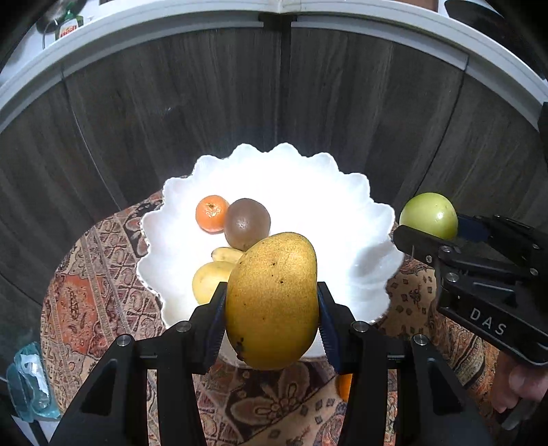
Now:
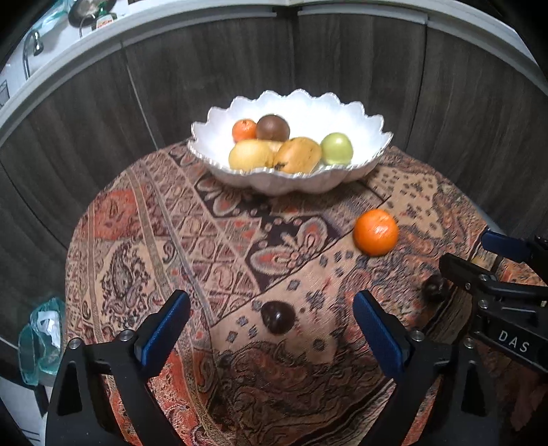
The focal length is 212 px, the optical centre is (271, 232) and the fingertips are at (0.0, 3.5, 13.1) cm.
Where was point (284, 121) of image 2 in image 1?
[262, 210]
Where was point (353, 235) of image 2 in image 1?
[336, 383]
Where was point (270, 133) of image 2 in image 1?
[242, 240]
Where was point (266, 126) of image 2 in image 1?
[238, 228]
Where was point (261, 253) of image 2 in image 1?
[241, 403]
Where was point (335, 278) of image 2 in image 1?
[315, 425]
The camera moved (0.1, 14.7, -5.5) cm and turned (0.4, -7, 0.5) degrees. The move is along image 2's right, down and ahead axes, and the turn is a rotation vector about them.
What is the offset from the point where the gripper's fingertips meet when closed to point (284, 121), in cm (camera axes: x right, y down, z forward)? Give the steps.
Same point in image 1: (262, 210)
Lens distortion: too large to triangulate
Depth by eye ≈ 28.7 cm
Right of the camera ≈ 1.8 cm
Down from the camera ≈ -16.6 cm
From the fingertips = (right, down, depth) − fingertips = (1.8, -16.6, 28.7) − (0.0, 3.5, 13.1) = (1.8, -20.1, 15.6) cm
Would closing now pinch that exact spot? no
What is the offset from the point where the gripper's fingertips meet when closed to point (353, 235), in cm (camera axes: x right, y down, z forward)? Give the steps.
Same point in image 1: (336, 383)
Lens distortion: too large to triangulate
Depth by eye ≈ 19.9 cm
Right of the camera ≈ 8.1 cm
Down from the camera ≈ 0.3 cm
From the fingertips = (right, down, depth) − fingertips = (8.1, 0.3, 19.9) − (0.0, 3.5, 13.1) = (8.1, -3.2, 6.8) cm
Would closing now pinch that exact spot? no
